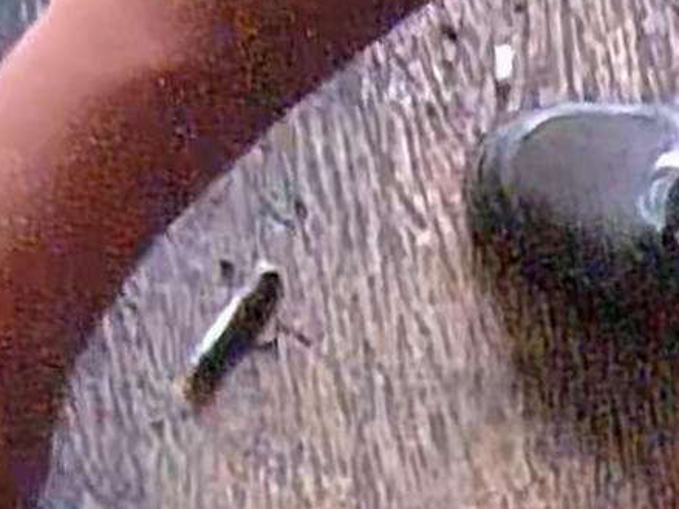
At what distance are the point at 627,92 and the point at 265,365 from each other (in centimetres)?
23.1

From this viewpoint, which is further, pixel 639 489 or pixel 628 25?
pixel 628 25

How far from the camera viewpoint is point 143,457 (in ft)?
1.912

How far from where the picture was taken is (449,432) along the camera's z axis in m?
0.580

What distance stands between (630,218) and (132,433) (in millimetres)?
255

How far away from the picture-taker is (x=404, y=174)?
615mm

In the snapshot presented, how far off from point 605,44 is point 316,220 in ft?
0.586

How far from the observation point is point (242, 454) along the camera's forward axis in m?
0.581

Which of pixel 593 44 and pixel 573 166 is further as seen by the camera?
pixel 593 44

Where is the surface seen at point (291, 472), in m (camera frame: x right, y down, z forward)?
(-0.022, 0.103, 0.579)

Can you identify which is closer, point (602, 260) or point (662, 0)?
point (602, 260)

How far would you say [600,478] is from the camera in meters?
0.563

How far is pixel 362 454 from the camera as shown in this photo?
1.902 feet

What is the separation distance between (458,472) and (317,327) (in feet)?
0.320

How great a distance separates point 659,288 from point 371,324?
140 millimetres

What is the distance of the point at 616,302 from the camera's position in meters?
0.551

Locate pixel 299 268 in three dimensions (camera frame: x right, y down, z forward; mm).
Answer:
(-20, 7, 603)

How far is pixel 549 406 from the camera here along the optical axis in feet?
1.881

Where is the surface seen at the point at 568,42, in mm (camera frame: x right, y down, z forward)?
(120, -111, 625)

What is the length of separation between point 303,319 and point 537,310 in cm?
11.5

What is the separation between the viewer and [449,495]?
1.878 ft
